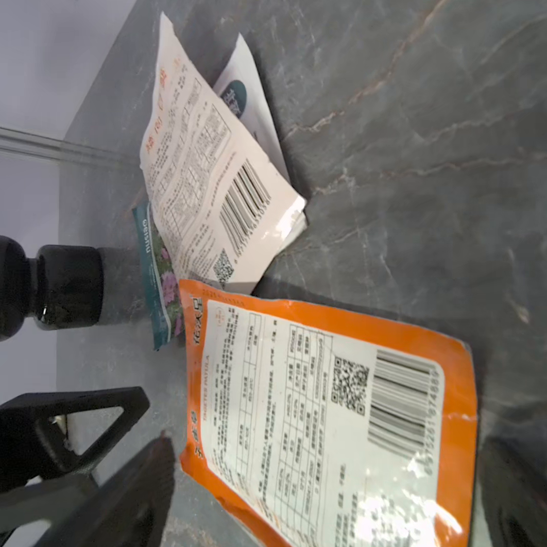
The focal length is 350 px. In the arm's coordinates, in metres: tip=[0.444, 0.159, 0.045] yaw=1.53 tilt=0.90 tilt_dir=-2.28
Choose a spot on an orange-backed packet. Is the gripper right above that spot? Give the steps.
Orange-backed packet: pixel (329, 449)
Spot straight below the gripper: (389, 429)
Error right in the picture ≈ -0.027 m
Error up in the picture ≈ -0.014 m
Picture right, in the arm's axes = (cos(yaw), sin(yaw)) = (cos(1.53), sin(1.53)) = (0.041, 0.999)
Picture up, in the arm's axes = (-sin(yaw), cos(yaw)) = (-0.999, 0.041)
Move = error right * picture right + error up * picture up = -0.027 * (0.041, 0.999) + (-0.014) * (-0.999, 0.041) = (0.013, -0.028) m
New position = tip + move = (0.444, 0.159) + (0.013, -0.028) = (0.457, 0.131) m
Length of the move = sqrt(0.013^2 + (-0.028)^2) = 0.031 m
Lined up (within 0.02 m)? 0.031 >= 0.02, so no
